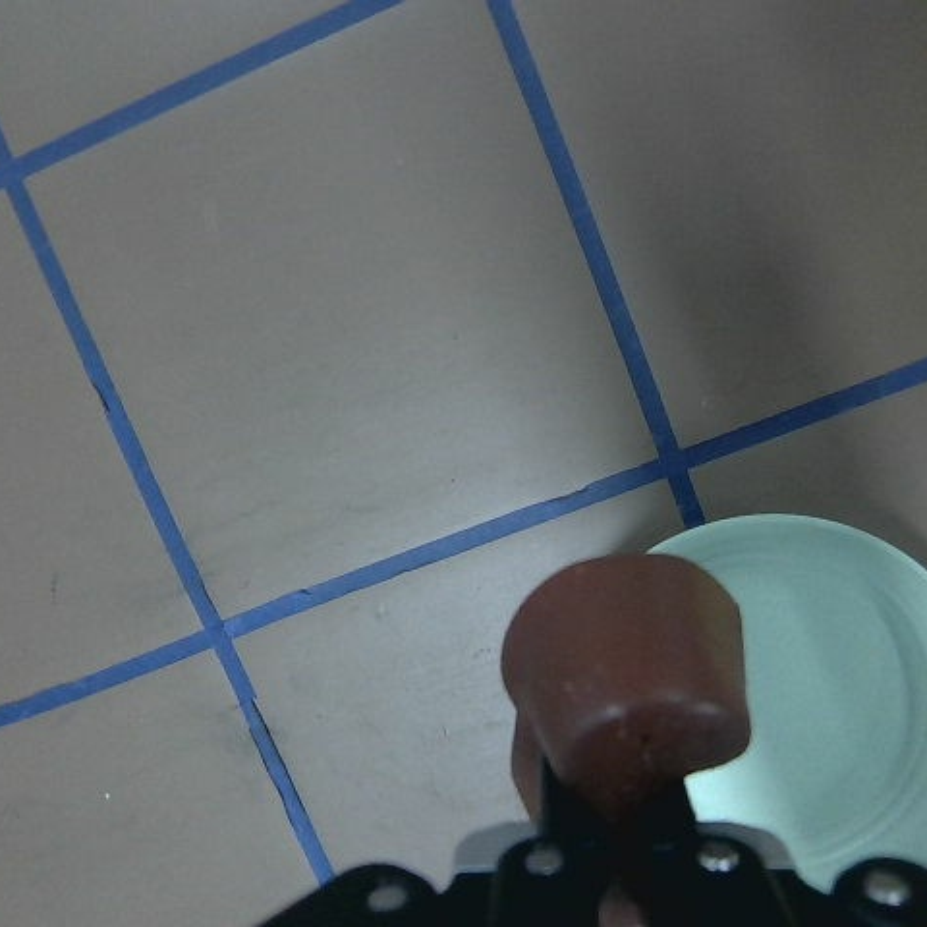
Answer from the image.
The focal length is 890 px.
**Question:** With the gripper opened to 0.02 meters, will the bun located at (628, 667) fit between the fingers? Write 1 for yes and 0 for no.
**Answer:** 0

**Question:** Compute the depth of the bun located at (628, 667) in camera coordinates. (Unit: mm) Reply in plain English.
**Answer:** The depth of the bun located at (628, 667) is 139 millimeters.

